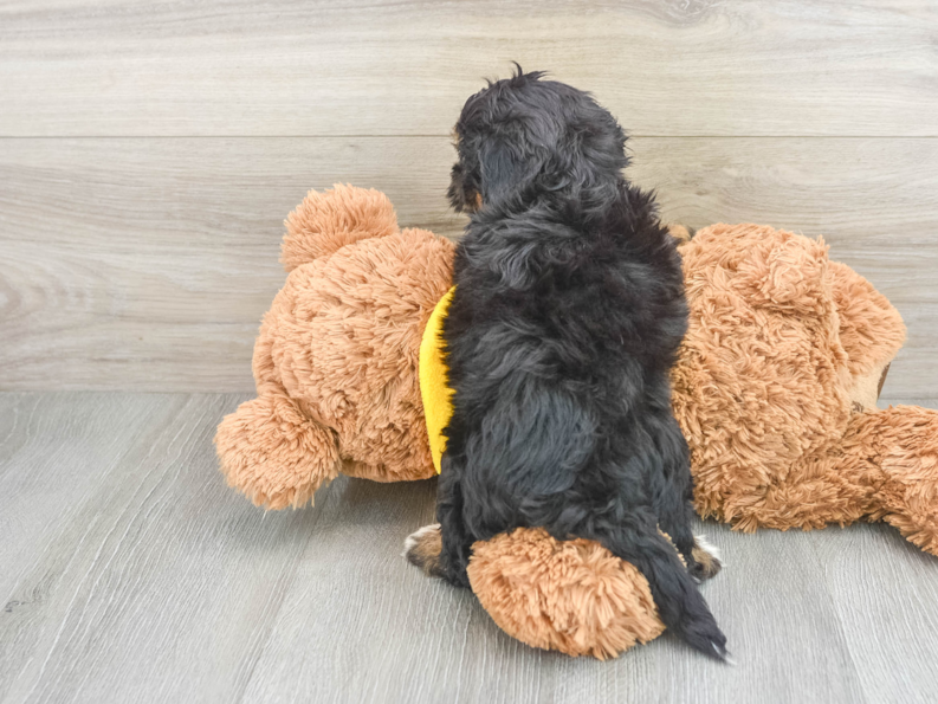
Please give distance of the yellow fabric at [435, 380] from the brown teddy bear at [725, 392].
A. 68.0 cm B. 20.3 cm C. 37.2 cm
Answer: B
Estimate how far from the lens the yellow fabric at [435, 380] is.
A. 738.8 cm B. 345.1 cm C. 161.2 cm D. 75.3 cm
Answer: D
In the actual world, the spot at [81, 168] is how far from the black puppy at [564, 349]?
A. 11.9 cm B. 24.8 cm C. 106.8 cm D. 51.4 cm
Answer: D
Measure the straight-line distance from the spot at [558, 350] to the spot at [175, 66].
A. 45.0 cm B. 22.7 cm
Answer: A
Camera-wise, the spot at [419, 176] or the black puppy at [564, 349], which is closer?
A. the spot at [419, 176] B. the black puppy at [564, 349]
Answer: B
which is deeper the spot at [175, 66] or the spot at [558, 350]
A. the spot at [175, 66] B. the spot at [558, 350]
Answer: A
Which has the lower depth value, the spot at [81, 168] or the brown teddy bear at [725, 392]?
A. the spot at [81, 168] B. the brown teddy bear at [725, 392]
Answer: B
